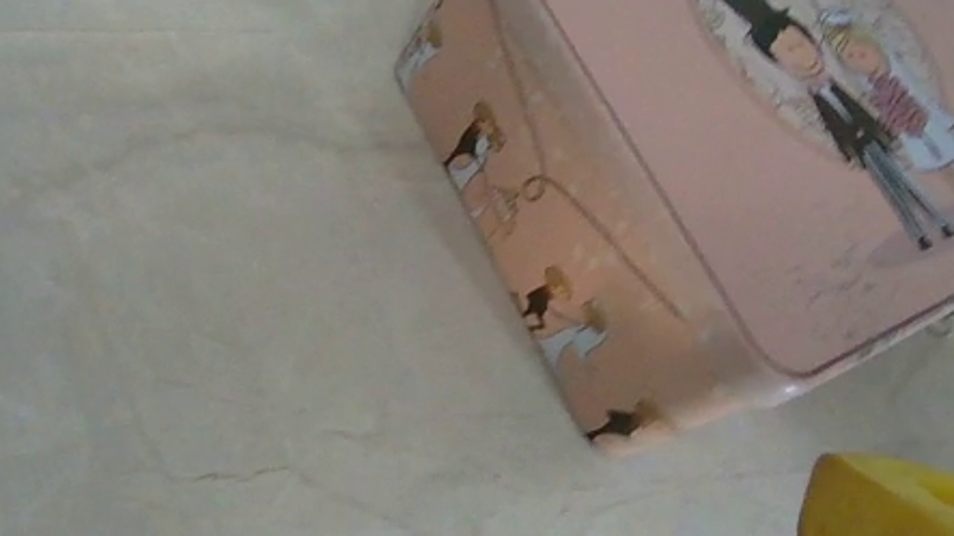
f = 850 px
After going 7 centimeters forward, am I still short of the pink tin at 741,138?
Yes
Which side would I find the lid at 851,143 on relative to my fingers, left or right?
Pretty sure it's right.
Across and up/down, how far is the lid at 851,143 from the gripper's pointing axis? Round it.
The alignment correction needed for the lid at 851,143 in the end effector's frame is 16 centimeters to the right and 4 centimeters down.
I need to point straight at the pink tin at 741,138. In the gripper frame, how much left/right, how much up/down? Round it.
You'd move 11 centimeters to the right and 3 centimeters down.
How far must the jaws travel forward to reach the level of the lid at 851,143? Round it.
Roughly 19 centimeters ahead of the tips.
